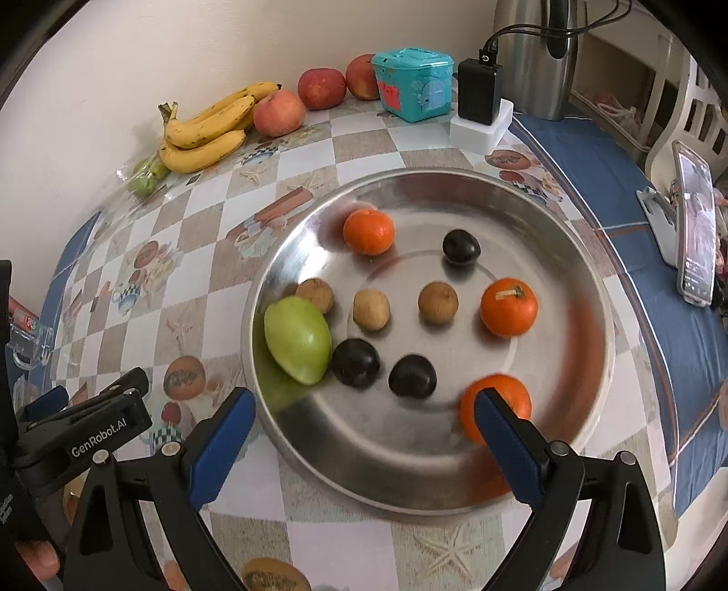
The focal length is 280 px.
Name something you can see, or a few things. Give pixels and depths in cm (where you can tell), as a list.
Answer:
- metal tray (581,257): 14.1 cm
- flask (537,58)
- worktop (364,159): 25.6 cm
- box (412,84): 22.7 cm
- charger (479,109): 20.2 cm
- mango (297,345): 14.9 cm

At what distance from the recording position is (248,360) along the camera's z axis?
6.04 inches

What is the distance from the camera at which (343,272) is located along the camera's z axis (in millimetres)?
203

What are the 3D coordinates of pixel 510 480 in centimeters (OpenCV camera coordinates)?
(4.9, 5.6, 7.1)

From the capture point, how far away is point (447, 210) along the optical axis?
0.664ft

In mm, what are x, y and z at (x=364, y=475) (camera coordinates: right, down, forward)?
(1, 87, 131)

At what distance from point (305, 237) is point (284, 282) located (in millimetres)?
36

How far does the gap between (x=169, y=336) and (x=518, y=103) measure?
1.697 ft

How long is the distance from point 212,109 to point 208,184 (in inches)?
5.73

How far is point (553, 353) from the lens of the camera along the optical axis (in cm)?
14.9

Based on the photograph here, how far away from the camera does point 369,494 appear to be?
117 mm

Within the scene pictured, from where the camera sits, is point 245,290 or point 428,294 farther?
point 245,290

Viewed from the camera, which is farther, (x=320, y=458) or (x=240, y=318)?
(x=240, y=318)

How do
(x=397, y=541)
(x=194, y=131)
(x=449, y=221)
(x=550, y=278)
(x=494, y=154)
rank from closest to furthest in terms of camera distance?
(x=397, y=541) < (x=550, y=278) < (x=449, y=221) < (x=494, y=154) < (x=194, y=131)

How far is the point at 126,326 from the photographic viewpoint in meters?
0.23

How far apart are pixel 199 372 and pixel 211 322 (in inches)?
1.69

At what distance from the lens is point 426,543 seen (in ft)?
0.39

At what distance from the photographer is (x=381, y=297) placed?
0.17 meters
